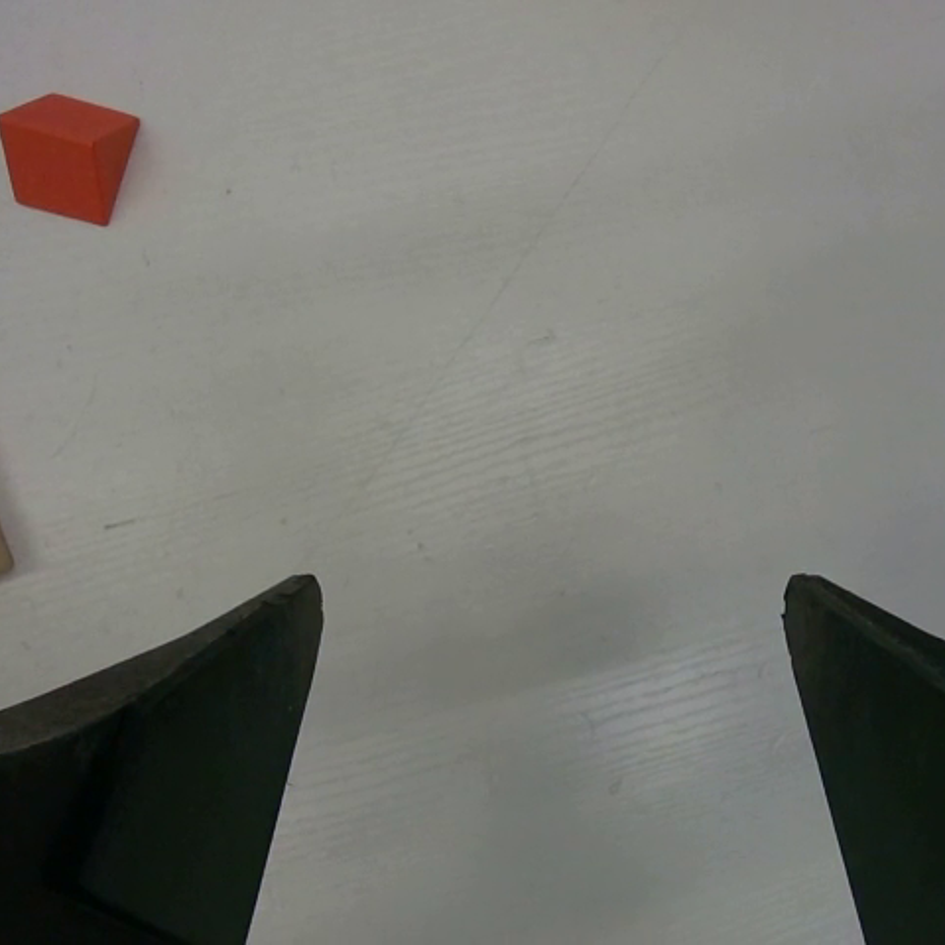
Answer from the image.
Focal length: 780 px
Operator: If the image were rotated by four quarter turns, would the red block at pixel [65, 146] sit on the left or right?
Robot: Left
Operator: Suppose a hand presses on the camera-view right side of the red block at pixel [65, 146] and shoves it sideways; will the red block at pixel [65, 146] go away from the gripper or toward the gripper?
Robot: Away from the gripper
